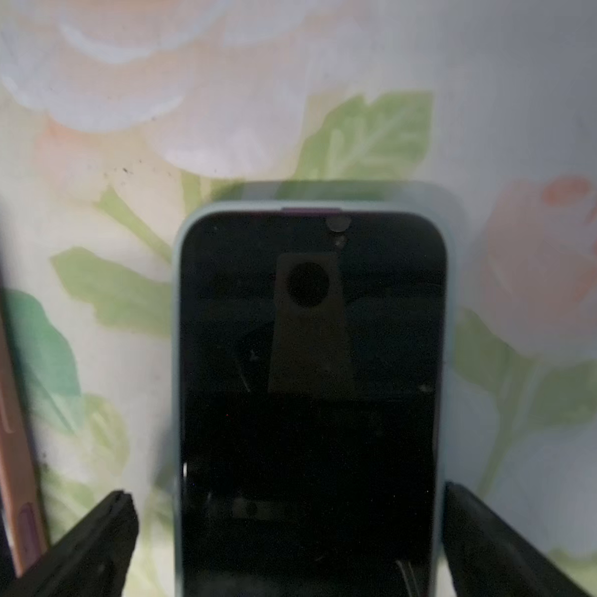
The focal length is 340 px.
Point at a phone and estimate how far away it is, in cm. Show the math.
Pixel: (311, 299)
Edges: (175, 398), (440, 400)
Size in the image = sqrt((440 - 175)^2 + (400 - 398)^2) = 265 px
Physical size: about 7.4 cm
Depth = focal length * physical size / size in the image = 340 * 7.4 / 265 = 9.5 cm
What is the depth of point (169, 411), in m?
0.106
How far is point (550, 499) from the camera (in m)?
0.100
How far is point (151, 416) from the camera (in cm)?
10.7
